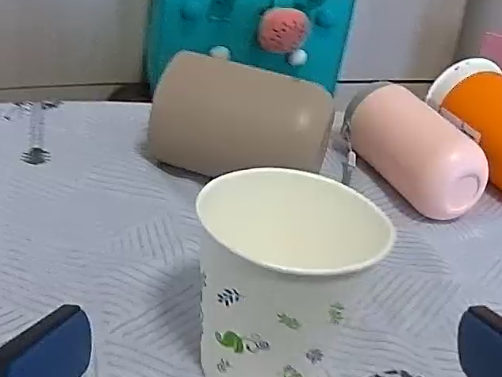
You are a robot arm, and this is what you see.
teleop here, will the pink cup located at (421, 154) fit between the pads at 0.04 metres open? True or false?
false

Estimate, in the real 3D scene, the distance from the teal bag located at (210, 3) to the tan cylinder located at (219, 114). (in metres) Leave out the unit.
0.480

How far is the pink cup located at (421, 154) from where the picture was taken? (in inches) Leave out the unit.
14.8

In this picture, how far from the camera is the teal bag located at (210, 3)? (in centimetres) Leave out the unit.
78.5

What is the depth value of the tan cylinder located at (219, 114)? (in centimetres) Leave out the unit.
35.1

